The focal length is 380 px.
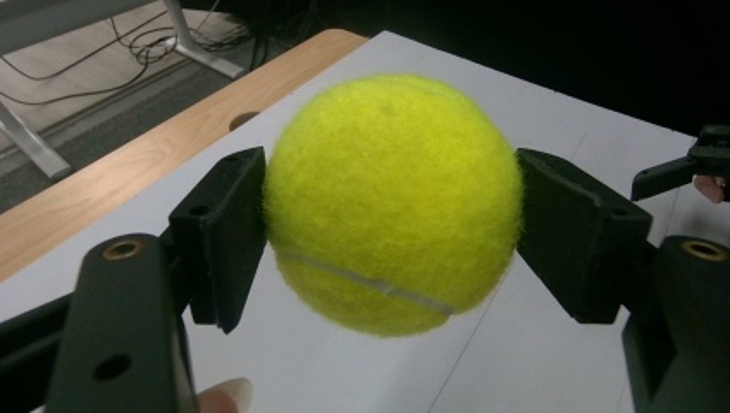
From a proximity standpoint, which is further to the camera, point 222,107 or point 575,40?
point 575,40

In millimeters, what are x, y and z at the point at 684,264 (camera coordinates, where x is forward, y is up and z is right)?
(66, -10, 57)

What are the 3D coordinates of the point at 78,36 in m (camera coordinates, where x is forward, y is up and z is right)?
(1.967, 0.902, -1.520)

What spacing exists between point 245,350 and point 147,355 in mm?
212

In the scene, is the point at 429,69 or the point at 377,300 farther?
the point at 429,69

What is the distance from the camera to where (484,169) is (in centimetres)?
8.9

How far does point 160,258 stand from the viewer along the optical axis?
71 millimetres

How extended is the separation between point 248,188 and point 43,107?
2.014 metres

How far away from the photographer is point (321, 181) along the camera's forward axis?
0.088 m

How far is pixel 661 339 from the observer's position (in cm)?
7.0

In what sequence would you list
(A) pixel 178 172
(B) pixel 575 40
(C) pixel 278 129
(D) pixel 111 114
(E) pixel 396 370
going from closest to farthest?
(E) pixel 396 370 → (A) pixel 178 172 → (C) pixel 278 129 → (B) pixel 575 40 → (D) pixel 111 114

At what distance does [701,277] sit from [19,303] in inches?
14.45

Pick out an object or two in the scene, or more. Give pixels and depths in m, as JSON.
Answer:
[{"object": "fuzzy yellow-green tennis ball", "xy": [391, 202], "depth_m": 0.085}]

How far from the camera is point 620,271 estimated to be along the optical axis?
0.079m

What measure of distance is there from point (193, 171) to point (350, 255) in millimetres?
310

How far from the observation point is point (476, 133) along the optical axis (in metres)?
0.091

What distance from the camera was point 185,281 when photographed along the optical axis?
79mm

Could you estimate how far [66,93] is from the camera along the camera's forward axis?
163.2 cm
